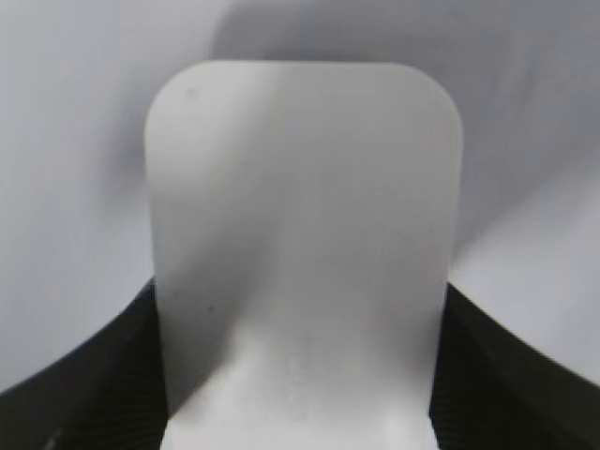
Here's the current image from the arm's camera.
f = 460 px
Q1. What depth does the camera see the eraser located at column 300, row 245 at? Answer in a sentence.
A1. The distance from the camera to the eraser located at column 300, row 245 is 9.3 cm.

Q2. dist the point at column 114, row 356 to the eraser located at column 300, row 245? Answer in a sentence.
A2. The distance from the point at column 114, row 356 to the eraser located at column 300, row 245 is 3.9 cm.

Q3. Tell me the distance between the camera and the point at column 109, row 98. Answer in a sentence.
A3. The depth of the point at column 109, row 98 is 14.5 cm.

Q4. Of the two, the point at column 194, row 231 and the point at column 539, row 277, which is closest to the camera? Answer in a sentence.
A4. Comparing the point at column 194, row 231 and the point at column 539, row 277, the smaller distance from the camera belongs to the point at column 194, row 231.

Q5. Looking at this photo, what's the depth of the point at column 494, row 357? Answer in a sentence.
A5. The depth at the point at column 494, row 357 is 8.0 cm.

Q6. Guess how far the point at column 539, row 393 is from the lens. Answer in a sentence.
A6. The point at column 539, row 393 lies at roughly 6.9 cm from the camera.

